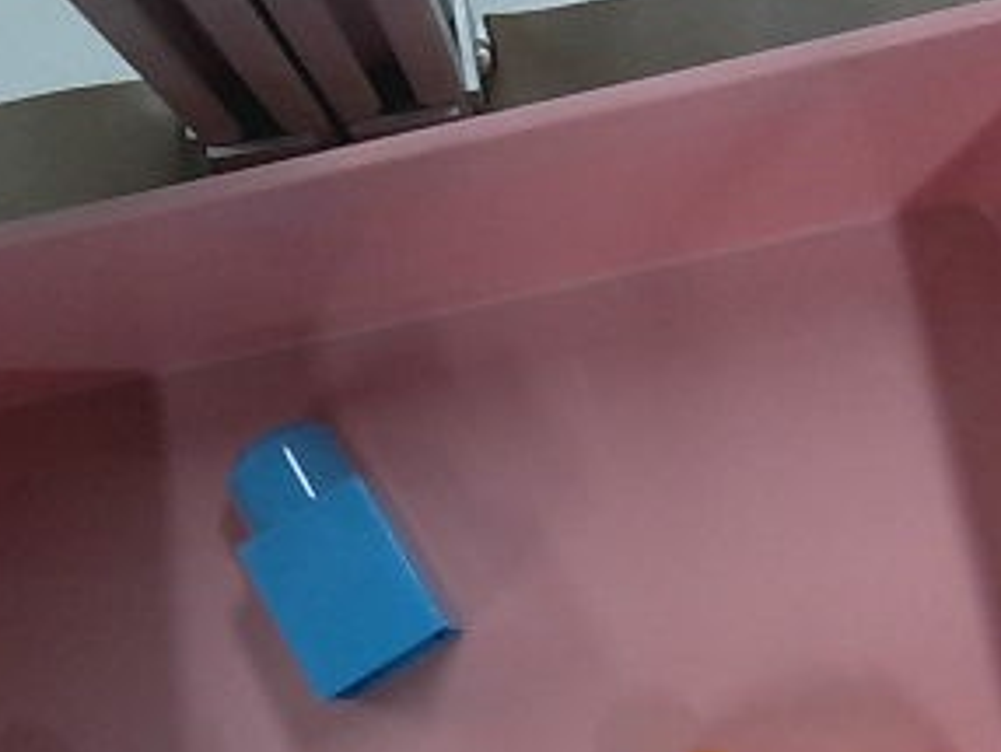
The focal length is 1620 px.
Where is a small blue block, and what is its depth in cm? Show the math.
Pixel: (344, 589)
Edges: (254, 446), (392, 670)
Size in pixels = √((392 − 254)² + (670 − 446)²) = 263 px
Actual size ≈ 5.8 cm
Depth = focal length × actual size / size in pixels = 1620 × 5.8 / 263 = 35.7 cm
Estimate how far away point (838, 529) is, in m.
0.366
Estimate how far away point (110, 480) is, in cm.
38.6
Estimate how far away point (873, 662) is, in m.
0.360
